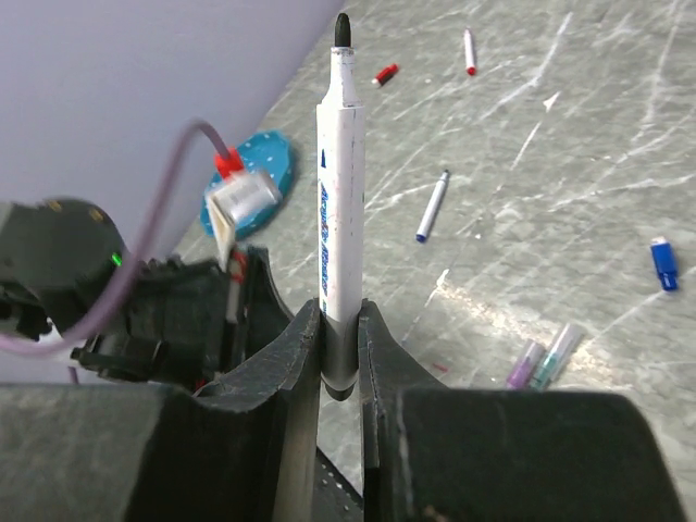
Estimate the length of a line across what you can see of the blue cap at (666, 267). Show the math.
Real span ≈ 3.9 cm
Edges: (658, 238), (673, 290)
Span in pixels = sqrt((673 - 658)^2 + (290 - 238)^2) = 54 px
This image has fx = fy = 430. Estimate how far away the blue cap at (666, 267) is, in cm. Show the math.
Depth = focal length * real span / span in pixels = 430 * 3.9 / 54 = 31.1 cm
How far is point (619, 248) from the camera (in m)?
0.334
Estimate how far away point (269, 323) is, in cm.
32.4
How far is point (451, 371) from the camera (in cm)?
36.9
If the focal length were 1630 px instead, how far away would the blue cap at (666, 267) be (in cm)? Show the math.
Depth = focal length * real span / span in pixels = 1630 * 3.9 / 54 = 117.7 cm
